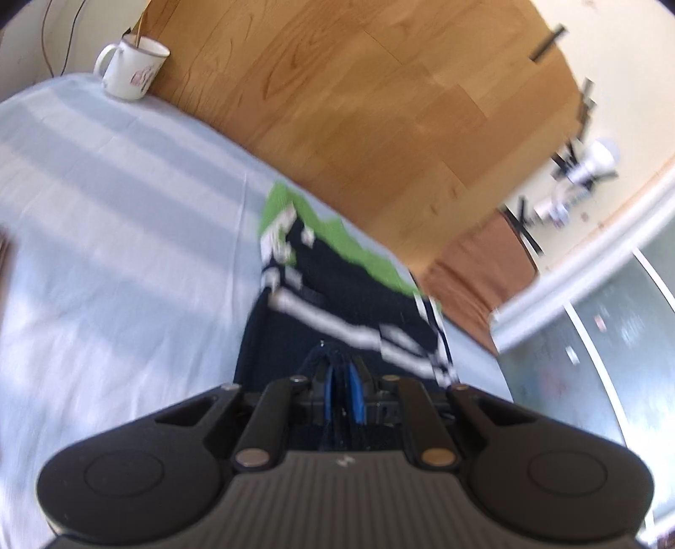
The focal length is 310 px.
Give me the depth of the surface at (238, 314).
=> 27.0 cm
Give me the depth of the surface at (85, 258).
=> 17.9 cm
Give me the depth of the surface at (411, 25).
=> 34.1 cm
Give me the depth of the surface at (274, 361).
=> 25.6 cm
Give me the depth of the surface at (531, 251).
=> 73.8 cm
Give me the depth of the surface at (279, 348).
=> 26.8 cm
